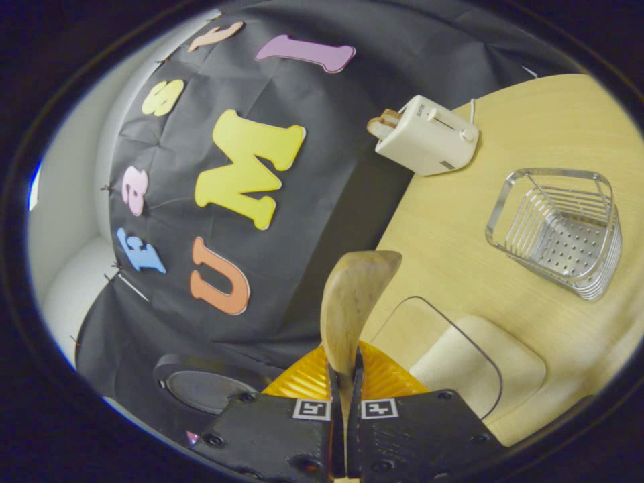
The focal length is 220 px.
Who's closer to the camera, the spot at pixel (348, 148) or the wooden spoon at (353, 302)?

The wooden spoon at (353, 302).

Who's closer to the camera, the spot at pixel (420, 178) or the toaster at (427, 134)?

The toaster at (427, 134).

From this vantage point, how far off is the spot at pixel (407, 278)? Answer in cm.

Roughly 44.6 cm.

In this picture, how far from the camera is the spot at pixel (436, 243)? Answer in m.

Looks like 0.390 m.

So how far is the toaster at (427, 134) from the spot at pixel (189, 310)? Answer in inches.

About 46.9 in.

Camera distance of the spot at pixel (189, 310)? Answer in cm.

Roughly 86.6 cm.

